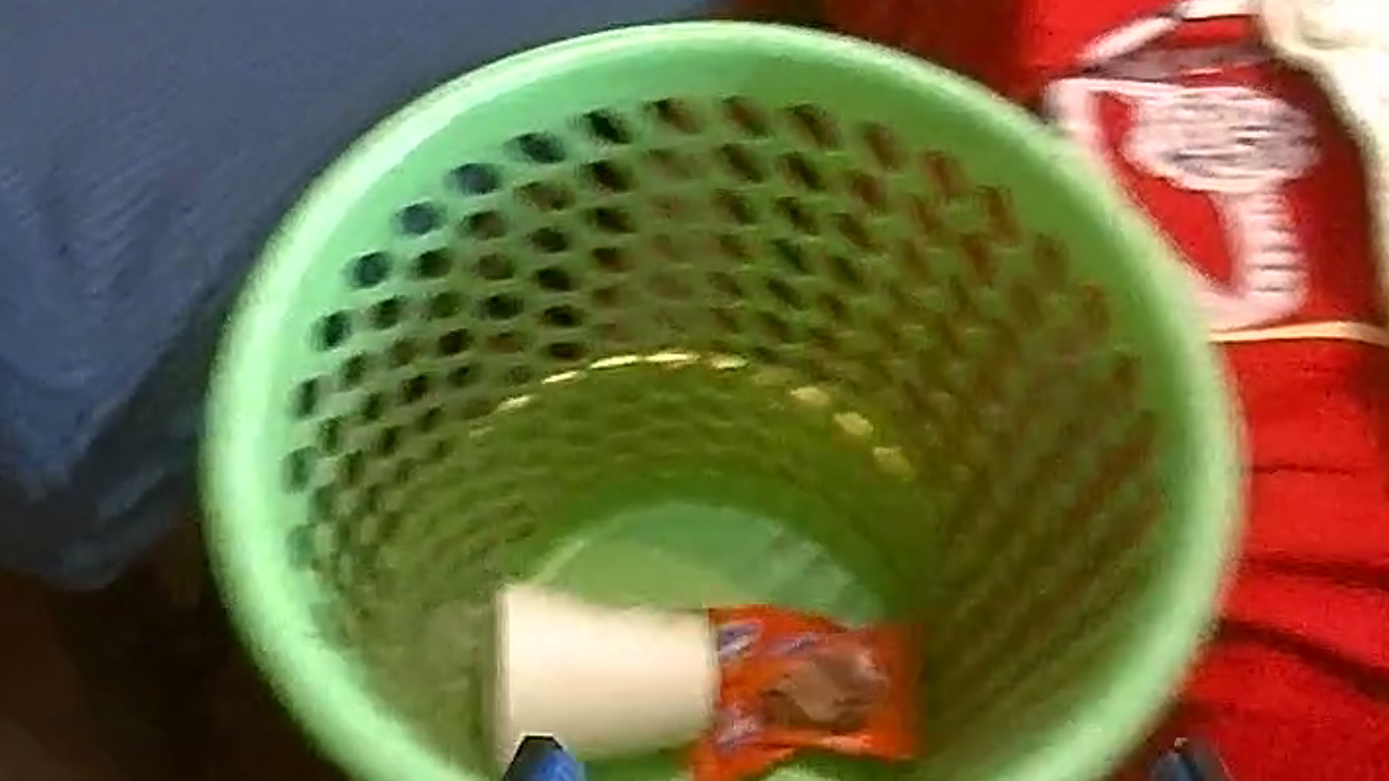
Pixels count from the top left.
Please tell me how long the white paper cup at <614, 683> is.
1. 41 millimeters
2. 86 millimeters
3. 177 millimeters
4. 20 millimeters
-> 2
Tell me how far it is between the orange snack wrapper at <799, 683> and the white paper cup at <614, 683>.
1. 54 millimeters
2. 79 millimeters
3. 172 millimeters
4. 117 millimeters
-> 2
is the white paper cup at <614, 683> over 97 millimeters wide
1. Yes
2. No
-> 2
